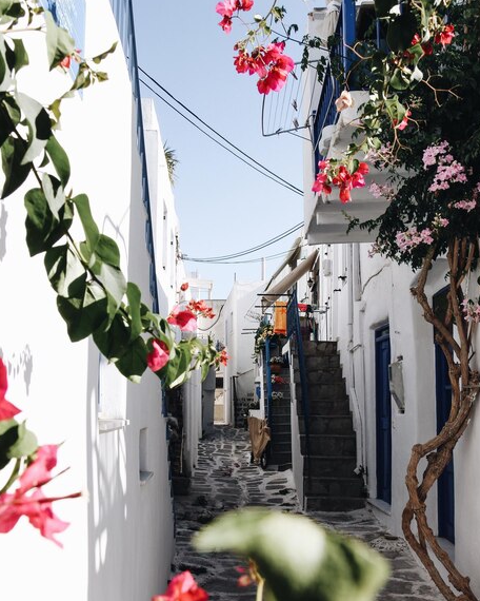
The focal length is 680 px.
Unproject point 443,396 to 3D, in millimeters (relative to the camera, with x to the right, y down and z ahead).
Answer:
(1881, 889, 6300)

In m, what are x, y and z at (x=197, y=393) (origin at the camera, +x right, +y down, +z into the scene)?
(-1.18, 2.58, 18.91)

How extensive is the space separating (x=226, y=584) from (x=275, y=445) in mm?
8107

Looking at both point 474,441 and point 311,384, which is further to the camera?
point 311,384

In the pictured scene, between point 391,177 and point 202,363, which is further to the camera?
point 391,177

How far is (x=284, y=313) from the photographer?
58.4 ft

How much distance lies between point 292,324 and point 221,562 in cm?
565

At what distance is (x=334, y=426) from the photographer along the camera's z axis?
34.1 ft

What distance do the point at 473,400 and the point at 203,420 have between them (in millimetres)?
19442

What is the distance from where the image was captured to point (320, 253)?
15380 millimetres

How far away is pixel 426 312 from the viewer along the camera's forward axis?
5.01 metres

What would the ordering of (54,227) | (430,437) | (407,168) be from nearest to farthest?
(54,227)
(407,168)
(430,437)

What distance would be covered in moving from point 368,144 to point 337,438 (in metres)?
6.96

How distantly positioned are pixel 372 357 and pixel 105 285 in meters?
8.05

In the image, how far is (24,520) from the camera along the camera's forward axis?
1.80m

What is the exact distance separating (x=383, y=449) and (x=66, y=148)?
7322 mm

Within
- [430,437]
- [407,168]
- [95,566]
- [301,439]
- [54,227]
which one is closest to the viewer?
[54,227]

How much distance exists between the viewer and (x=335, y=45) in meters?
5.42

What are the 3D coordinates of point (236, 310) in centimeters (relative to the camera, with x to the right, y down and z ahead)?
(-18, 48, 3278)

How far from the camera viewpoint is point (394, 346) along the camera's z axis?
7489 mm

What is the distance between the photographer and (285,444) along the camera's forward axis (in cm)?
1412

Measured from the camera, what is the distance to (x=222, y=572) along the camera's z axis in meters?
6.53

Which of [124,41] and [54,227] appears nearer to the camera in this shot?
[54,227]
